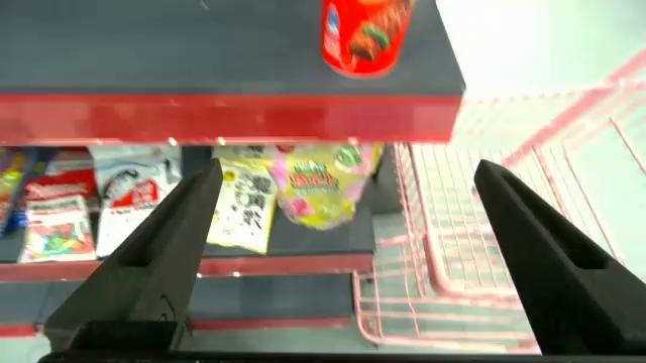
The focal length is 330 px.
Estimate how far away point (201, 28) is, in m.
0.29
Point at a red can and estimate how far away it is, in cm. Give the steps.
Position in the image: (364, 23)
Opposite edges: (322, 38), (403, 38)
Size in the image = 403 - 322 = 81 px
Actual size ≈ 5.9 cm
Depth = focal length · actual size / size in the image = 330 · 5.9 / 81 = 24.0 cm
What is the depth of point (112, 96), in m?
0.25
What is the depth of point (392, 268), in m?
1.12
